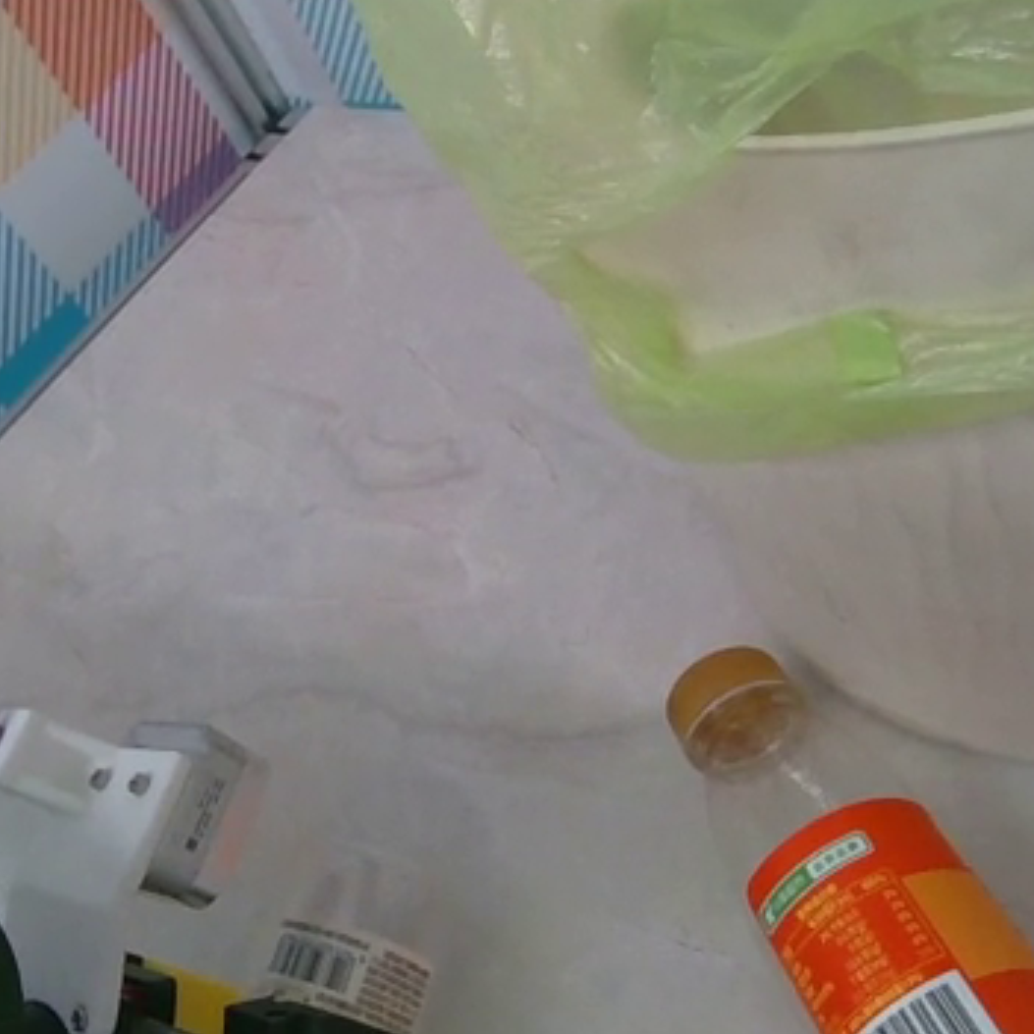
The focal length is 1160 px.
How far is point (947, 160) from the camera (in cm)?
17.4
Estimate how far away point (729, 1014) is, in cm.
33.3
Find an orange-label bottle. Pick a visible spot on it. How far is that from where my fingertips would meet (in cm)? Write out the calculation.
Where the fingertips would meet: pixel (470, 891), depth ≈ 9.3 cm
Orange-label bottle: pixel (941, 1011), depth ≈ 25.7 cm
Ahead = object depth - fingertip depth = 25.7 - 9.3 = 16.4 cm
Right of the fingertips ≈ 10.8 cm
Down from the fingertips ≈ 9.0 cm
Total distance = √(ahead² + right² + down²) = √(16.4² + 10.8² + 9.0²) = 21.6 cm
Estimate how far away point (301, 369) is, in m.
0.616
